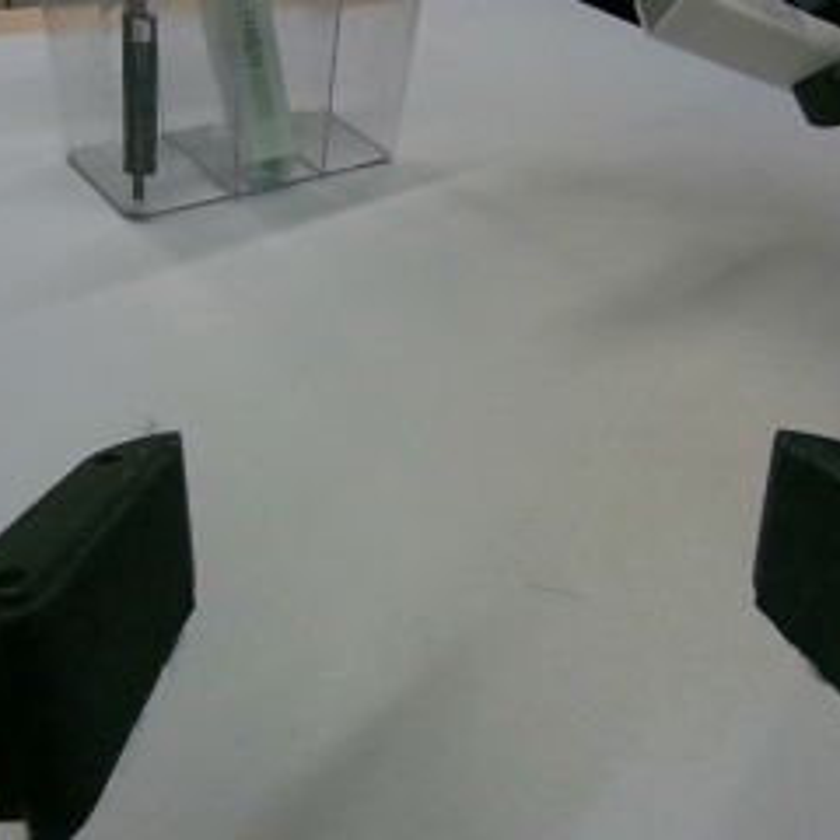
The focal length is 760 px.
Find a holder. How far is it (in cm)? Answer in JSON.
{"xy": [229, 96], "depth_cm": 26.3}
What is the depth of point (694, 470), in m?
0.226
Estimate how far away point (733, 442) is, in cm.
23.8
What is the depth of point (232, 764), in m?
0.143
